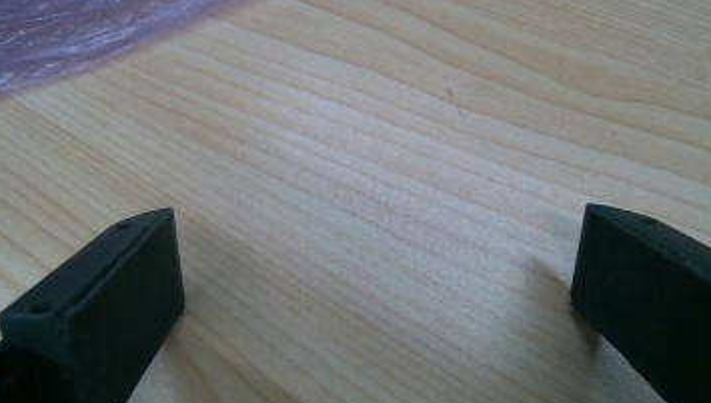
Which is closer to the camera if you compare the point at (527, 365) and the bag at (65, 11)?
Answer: point at (527, 365)
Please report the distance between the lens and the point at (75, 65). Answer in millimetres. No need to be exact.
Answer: 126
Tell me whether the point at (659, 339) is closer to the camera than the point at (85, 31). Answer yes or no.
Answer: Yes.
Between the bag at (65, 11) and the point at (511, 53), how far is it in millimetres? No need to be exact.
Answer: 144
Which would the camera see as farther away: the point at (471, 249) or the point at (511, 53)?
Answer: point at (511, 53)
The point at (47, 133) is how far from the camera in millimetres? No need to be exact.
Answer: 115
